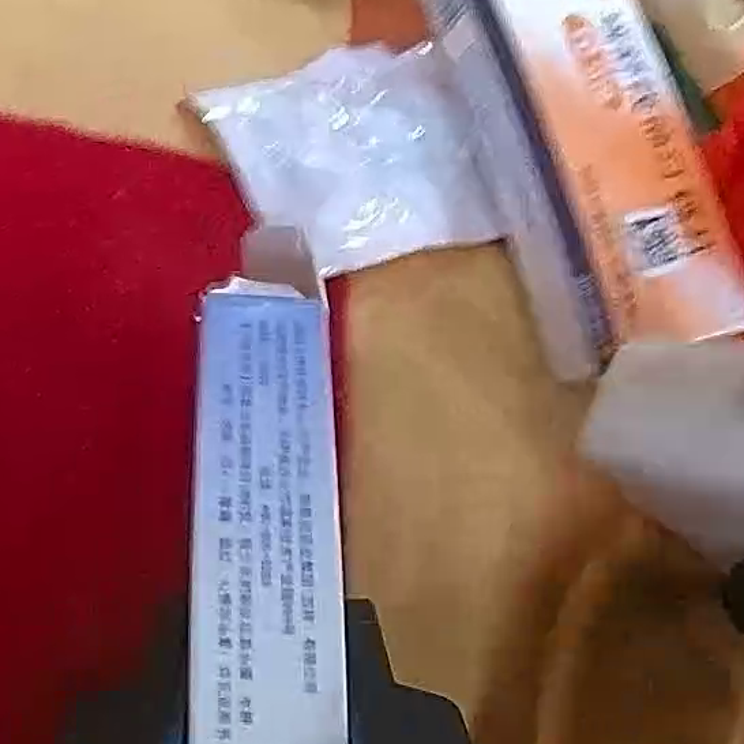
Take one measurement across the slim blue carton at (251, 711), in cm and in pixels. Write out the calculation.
Physical span ≈ 1.8 cm
Opposite edges: (187, 713), (348, 709)
Span in the image = sqrt((348 - 187)^2 + (713 - 709)^2) = 161 px
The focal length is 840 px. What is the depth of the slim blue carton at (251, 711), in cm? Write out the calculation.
Distance = focal length * physical span / span in the image = 840 * 1.8 / 161 = 9.4 cm
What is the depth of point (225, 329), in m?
0.116
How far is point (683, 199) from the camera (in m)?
0.187
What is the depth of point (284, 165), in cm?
19.1
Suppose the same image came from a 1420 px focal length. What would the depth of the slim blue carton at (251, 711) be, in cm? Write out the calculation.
Distance = focal length * physical span / span in the image = 1420 * 1.8 / 161 = 15.9 cm
